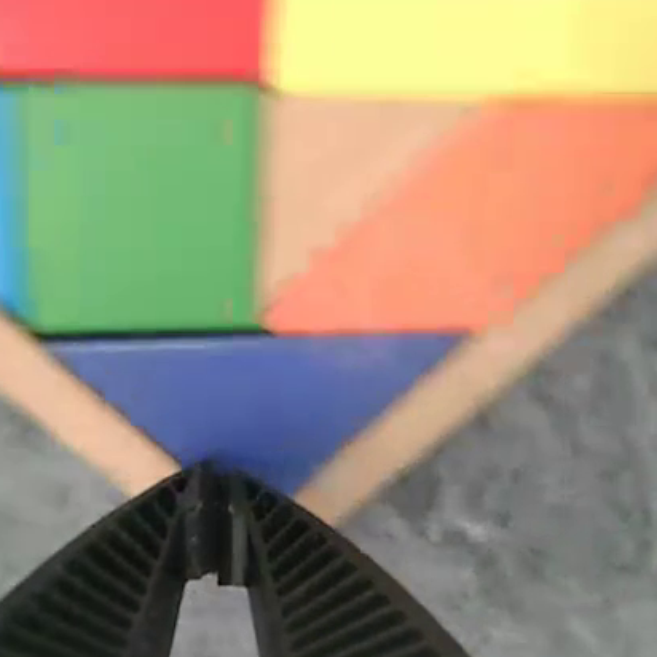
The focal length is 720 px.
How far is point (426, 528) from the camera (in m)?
0.138
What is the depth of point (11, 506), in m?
0.133
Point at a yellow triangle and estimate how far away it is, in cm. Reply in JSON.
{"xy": [342, 43], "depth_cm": 10.1}
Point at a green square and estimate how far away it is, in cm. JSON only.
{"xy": [139, 192], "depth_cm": 10.9}
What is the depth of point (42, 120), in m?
0.105
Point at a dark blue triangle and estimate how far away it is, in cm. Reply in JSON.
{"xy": [263, 405], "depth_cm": 12.3}
